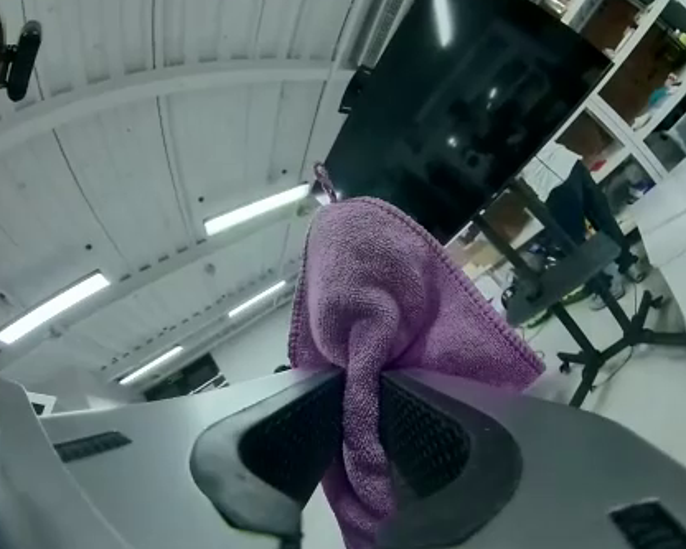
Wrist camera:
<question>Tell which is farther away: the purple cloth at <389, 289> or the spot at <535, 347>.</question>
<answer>spot at <535, 347></answer>
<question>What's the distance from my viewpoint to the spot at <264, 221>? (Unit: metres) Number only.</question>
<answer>3.079</answer>
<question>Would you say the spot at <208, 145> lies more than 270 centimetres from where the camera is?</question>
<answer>No</answer>
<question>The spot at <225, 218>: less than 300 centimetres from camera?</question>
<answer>Yes</answer>
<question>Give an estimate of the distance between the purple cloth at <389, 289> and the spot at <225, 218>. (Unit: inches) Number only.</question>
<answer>93.8</answer>
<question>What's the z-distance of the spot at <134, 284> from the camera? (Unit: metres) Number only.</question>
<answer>2.344</answer>
